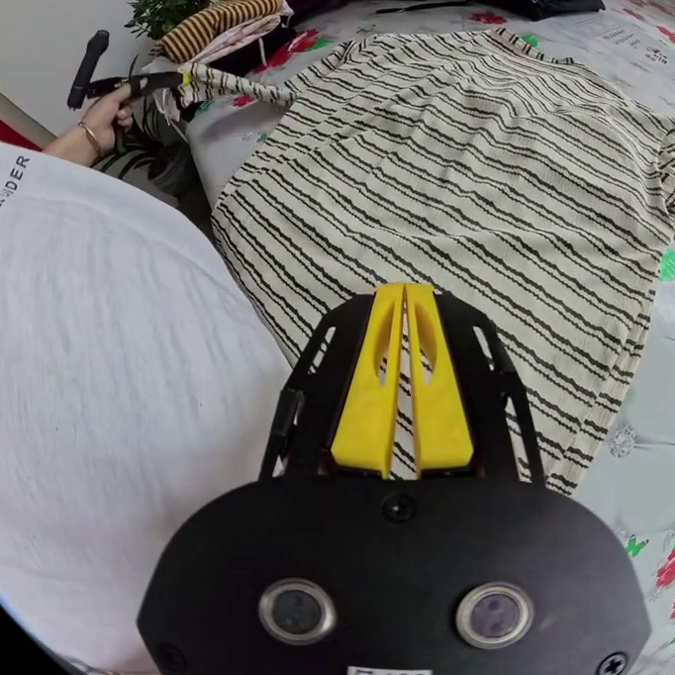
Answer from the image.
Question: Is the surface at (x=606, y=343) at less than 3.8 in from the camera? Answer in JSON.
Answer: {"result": false}

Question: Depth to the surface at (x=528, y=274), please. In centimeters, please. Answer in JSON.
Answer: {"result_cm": 26.9}

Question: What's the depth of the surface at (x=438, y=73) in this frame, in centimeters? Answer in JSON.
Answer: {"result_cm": 32.0}

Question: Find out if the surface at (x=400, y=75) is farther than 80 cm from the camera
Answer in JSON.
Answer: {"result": false}

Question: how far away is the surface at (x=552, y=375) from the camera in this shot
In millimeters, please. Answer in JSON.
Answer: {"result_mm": 250}

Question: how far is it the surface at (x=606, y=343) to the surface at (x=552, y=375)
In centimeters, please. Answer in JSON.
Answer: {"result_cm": 8.3}

